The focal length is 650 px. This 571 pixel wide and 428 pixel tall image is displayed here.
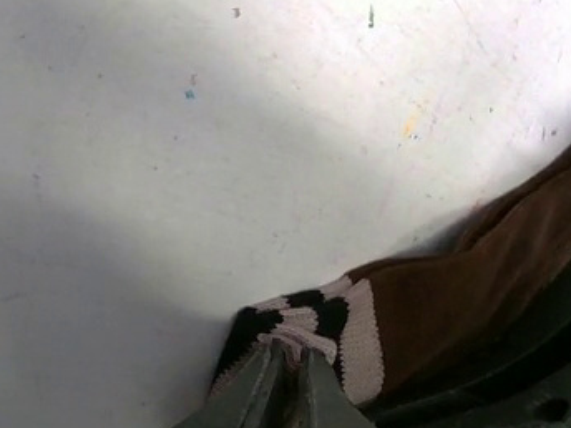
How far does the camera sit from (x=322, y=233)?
0.525 ft

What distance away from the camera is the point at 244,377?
0.392ft

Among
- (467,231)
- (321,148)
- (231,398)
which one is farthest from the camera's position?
(467,231)

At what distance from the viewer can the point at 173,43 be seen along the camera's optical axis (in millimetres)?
119

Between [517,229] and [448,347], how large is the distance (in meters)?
0.044

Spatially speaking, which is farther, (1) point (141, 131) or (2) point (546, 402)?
(2) point (546, 402)

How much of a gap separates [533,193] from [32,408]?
0.160 m

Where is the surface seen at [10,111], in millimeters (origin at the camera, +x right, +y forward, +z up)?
(-43, 105, 16)

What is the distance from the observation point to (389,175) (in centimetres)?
16.8

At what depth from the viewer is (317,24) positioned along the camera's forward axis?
0.449ft

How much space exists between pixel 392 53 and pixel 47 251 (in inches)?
3.47

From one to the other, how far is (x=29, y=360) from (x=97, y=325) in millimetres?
14

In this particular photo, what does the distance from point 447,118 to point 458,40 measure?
2.0 centimetres

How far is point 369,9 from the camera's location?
5.70 inches

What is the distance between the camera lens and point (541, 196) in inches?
8.28

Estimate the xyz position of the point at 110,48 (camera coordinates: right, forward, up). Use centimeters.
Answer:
(-2.9, 11.2, 2.7)

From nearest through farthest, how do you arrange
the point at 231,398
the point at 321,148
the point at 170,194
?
the point at 231,398, the point at 170,194, the point at 321,148

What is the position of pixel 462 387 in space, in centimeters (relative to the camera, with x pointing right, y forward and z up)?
(4.8, 17.2, -4.7)

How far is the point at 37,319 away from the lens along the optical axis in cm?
11.9

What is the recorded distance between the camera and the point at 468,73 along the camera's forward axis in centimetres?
17.4

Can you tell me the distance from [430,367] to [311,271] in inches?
2.27

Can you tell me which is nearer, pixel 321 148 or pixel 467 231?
pixel 321 148

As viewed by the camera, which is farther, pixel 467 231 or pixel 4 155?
pixel 467 231
